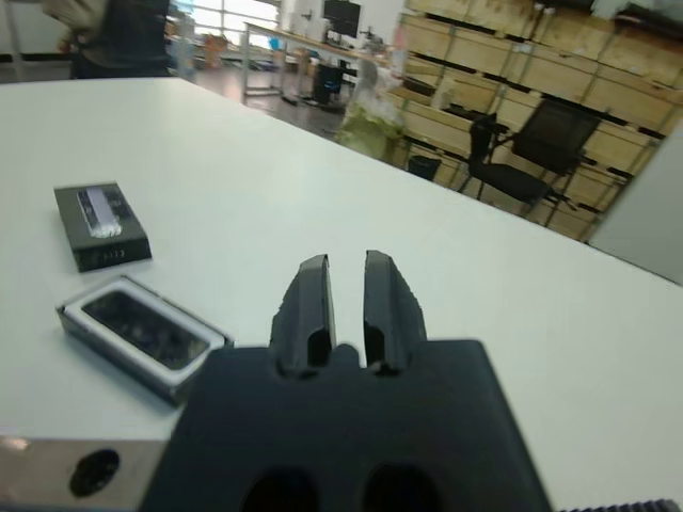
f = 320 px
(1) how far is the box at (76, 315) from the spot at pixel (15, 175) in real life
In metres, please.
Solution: 0.27
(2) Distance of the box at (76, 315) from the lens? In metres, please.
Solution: 0.20
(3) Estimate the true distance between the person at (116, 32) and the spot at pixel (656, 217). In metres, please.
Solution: 3.30
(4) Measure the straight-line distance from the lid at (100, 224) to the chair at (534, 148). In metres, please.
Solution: 2.39
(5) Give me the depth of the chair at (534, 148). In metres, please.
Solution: 2.05
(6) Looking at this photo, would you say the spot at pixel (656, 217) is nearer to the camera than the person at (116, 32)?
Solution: No.
